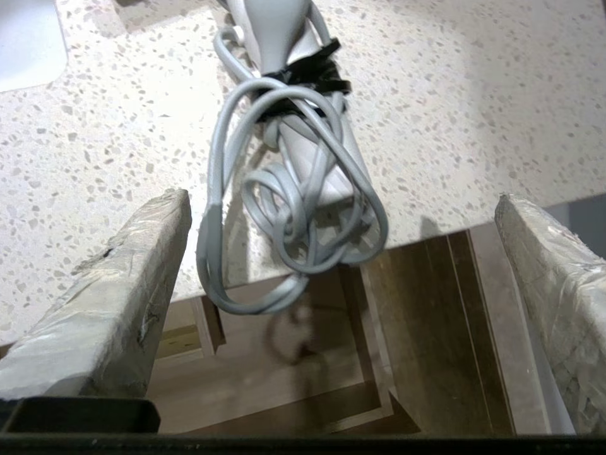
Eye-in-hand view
From where this photo was taken, how far away is pixel (361, 180)? Answer in a sentence. The distance between the lens and pixel (361, 180) is 7 in.
how much deeper in the frame is pixel (536, 411) than pixel (14, 319)
Answer in a sentence. How much farther pixel (536, 411) is than pixel (14, 319) from the camera: 11 in.
Guess how far pixel (304, 151) is from the lens. Answer in a sentence. The distance between the lens and pixel (304, 151) is 8 in.
Please tell me the depth of pixel (56, 289) as seen from the camera. Answer in a sentence. Looking through the camera, pixel (56, 289) is about 9 in away.
